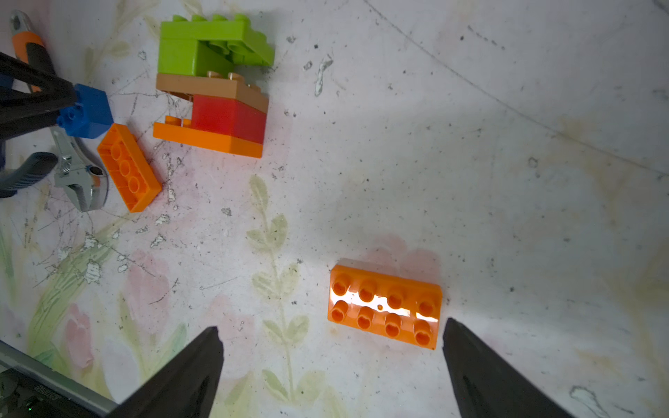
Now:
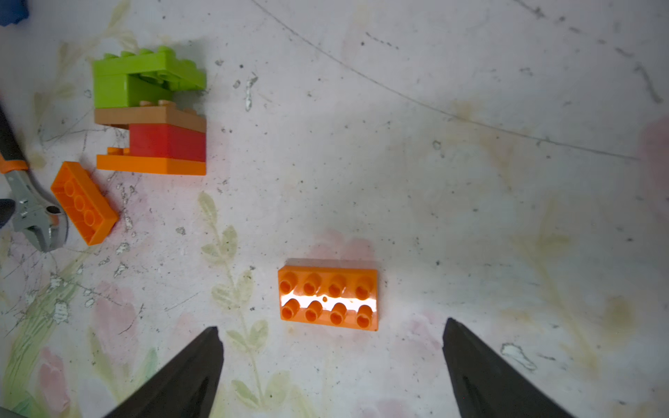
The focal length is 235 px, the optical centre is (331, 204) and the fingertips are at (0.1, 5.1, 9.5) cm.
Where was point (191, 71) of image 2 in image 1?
[262, 45]
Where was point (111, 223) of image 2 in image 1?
[155, 193]
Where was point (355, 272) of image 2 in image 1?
[417, 285]
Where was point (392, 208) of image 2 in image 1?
[468, 223]
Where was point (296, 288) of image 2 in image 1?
[350, 291]
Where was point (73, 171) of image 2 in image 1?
[122, 134]
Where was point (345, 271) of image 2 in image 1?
[406, 282]
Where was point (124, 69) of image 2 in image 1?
[195, 35]
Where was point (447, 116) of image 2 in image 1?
[551, 132]
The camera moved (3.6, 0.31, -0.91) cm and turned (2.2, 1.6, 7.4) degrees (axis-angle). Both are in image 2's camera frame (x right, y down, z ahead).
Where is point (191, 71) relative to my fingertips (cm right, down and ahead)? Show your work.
Same point in image 1: (262, 45)
Lens distortion: small
Without the rotation = (262, 45) rotated by (-2.2, -1.6, -7.4) degrees = (237, 67)
Shift in x = 237 - 191 = 46 px
Pixels from centre = 237 - 331 = -94 px
Depth = (focal length * move right - pixels from centre * move ahead) / shift = (235 * 3.6 - (-94) * (-0.91)) / 46 = (846 - 85.54) / 46 = 760.46 / 46 = 16.5 cm
Right of the camera ~ -9.9 cm
Down from the camera ~ -8.7 cm
From the fingertips = (right, down, depth) - fingertips = (-9.9, -8.7, 16.5) - (0.1, 5.1, 9.5) = (-10.0, -13.8, 7.0) cm
Would the fingertips close on that exact spot? no
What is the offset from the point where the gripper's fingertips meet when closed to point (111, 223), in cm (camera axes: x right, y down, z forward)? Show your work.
Same point in image 1: (155, 193)
Lens distortion: small
Without the rotation = (155, 193) rotated by (-2.2, -1.6, -7.4) degrees = (145, 226)
Shift in x = 145 - 111 = 34 px
Pixels from centre = 145 - 331 = -186 px
Depth = (focal length * move right - pixels from centre * move ahead) / shift = (235 * 3.6 - (-186) * (-0.91)) / 34 = (846 - 169.26) / 34 = 676.74 / 34 = 19.9 cm
Right of the camera = (x - centre x) * depth / focal length = (111 - 331) * 19.9 / 235 = -18.6 cm
Down from the camera = (y - centre y) * depth / focal length = (223 - 204) * 19.9 / 235 = 1.6 cm
From the fingertips = (right, down, depth) - fingertips = (-18.6, 1.6, 19.9) - (0.1, 5.1, 9.5) = (-18.7, -3.5, 10.4) cm
Would the fingertips close on that exact spot? no
